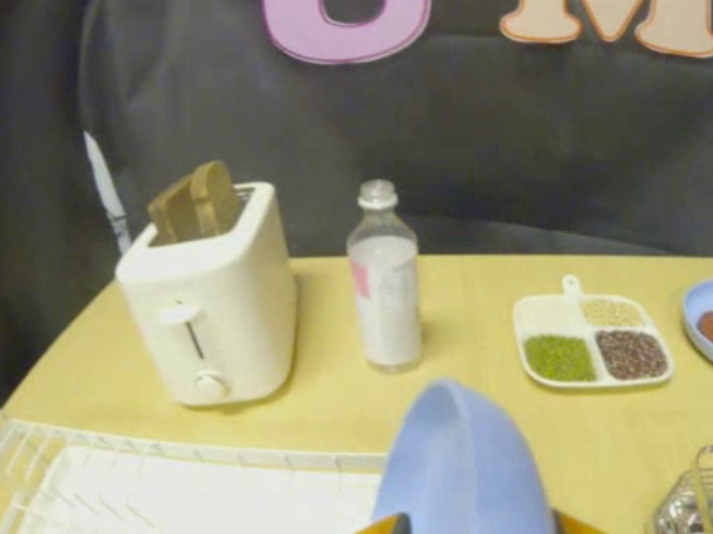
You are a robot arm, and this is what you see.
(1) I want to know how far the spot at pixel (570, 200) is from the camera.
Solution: The spot at pixel (570, 200) sits about 29.6in away.
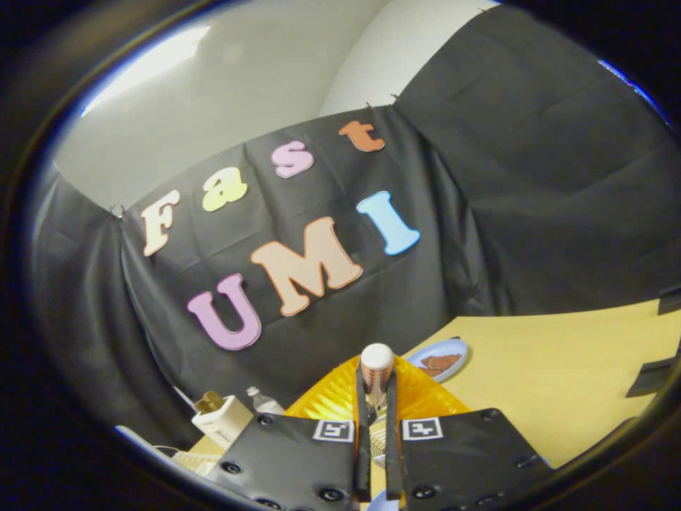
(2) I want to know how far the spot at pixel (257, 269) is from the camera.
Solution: The spot at pixel (257, 269) sits about 34.8in away.
